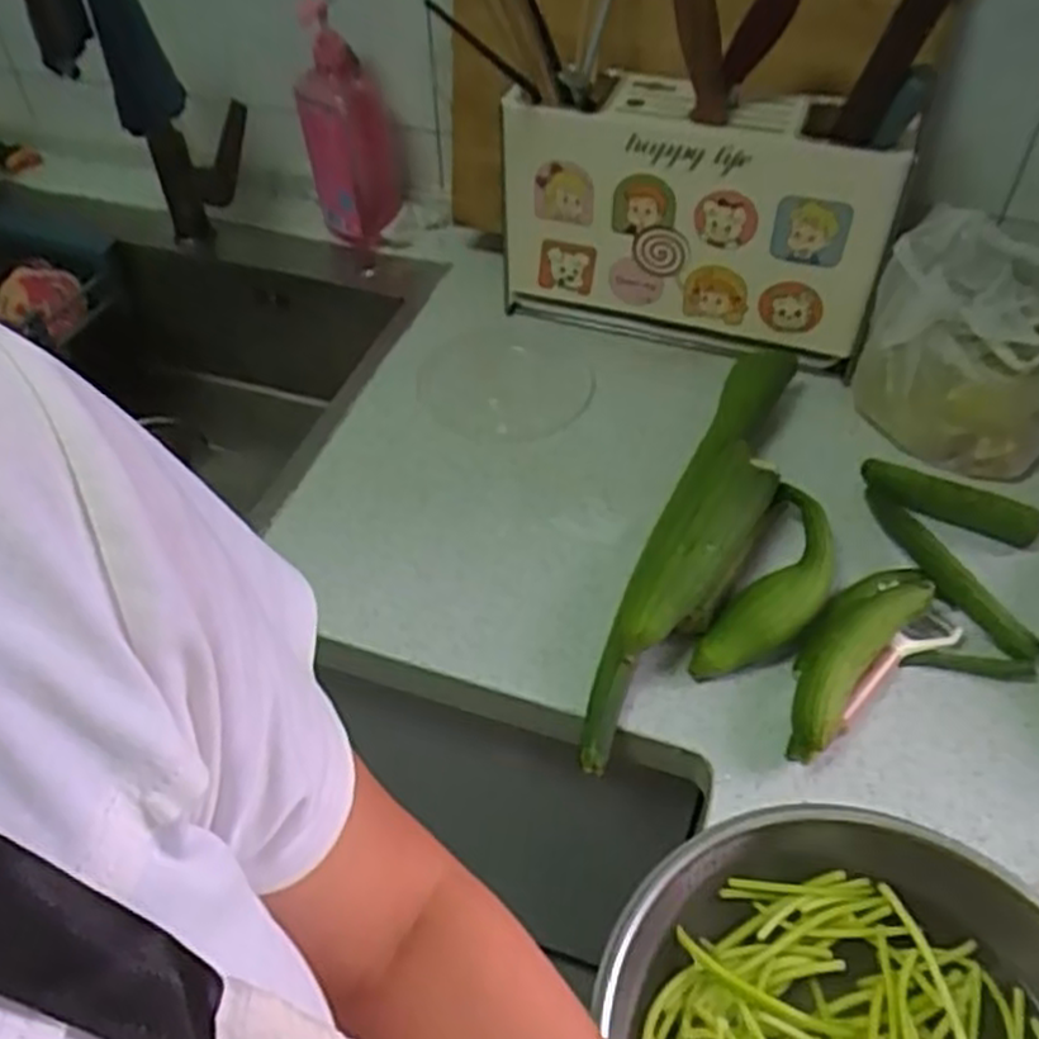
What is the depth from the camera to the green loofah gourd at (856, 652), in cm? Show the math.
Edge pixels: (919, 574), (787, 757)
Real span across the line of sight ≈ 16.7 cm
Span in the image = √((919 - 787)² + (757 - 574)²) = 226 px
Focal length ≈ 930 px
Distance = focal length × real span / span in the image = 930 × 16.7 / 226 = 68.7 cm
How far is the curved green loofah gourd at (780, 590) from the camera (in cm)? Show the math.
Edge pixels: (803, 491), (702, 681)
Real span across the line of sight ≈ 16.8 cm
Span in the image = √((803 - 702)² + (681 - 491)²) = 215 px
Distance = focal length × real span / span in the image = 930 × 16.8 / 215 = 72.7 cm
